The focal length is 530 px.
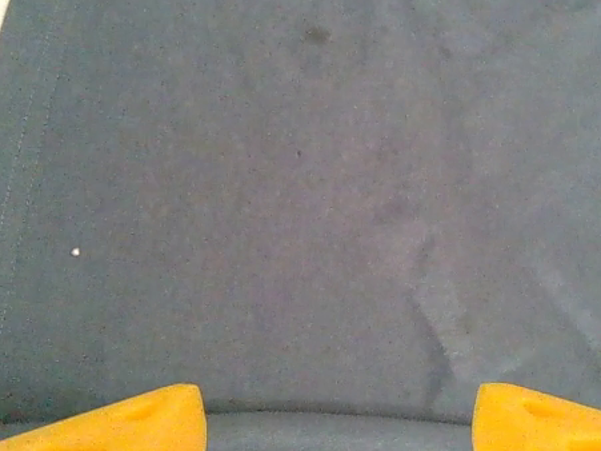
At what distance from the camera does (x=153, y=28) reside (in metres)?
0.209

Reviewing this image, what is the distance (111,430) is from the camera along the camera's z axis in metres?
0.076

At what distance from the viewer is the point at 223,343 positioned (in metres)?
0.203

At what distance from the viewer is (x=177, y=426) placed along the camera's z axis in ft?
0.269

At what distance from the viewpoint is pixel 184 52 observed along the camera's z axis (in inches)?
8.38

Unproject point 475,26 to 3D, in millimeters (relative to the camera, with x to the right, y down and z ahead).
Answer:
(94, -107, 274)

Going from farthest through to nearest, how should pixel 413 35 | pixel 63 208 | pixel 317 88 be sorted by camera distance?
pixel 413 35 > pixel 317 88 > pixel 63 208

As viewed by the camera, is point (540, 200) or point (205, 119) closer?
point (205, 119)

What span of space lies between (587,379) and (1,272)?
0.900ft

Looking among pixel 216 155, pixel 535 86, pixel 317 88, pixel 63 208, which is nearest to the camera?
pixel 63 208

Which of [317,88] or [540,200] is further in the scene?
[540,200]

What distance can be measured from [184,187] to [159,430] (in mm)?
139

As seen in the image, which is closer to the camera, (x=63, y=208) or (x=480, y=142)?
(x=63, y=208)

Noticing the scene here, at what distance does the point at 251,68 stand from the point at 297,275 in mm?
89

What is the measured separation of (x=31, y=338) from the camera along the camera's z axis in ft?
0.592

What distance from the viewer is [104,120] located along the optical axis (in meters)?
0.198

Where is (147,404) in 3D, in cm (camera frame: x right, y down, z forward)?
(-2.4, 2.8, 8.5)

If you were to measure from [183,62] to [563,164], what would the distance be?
0.211 m

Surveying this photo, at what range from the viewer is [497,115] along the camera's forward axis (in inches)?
10.71

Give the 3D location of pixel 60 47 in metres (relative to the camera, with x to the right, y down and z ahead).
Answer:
(-0.088, -0.065, 0.195)

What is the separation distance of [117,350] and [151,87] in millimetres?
99

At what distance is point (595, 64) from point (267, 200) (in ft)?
0.761

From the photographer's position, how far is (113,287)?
192 mm
